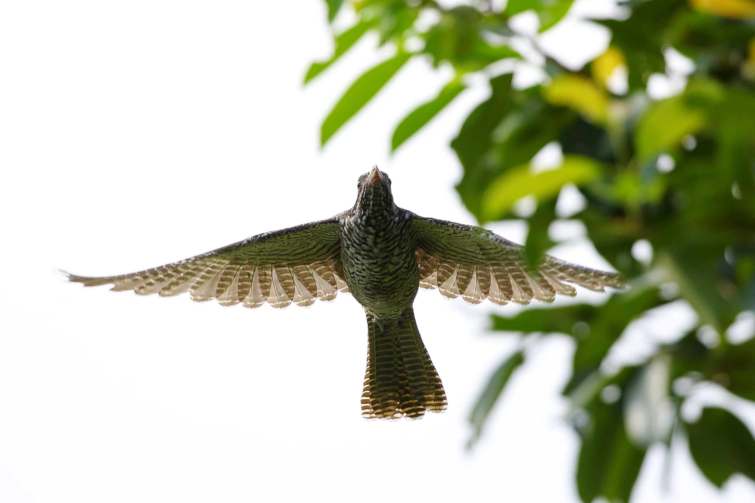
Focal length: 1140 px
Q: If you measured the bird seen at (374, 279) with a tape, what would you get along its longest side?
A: about 550 mm
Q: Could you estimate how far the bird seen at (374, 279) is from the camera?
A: about 1079 mm
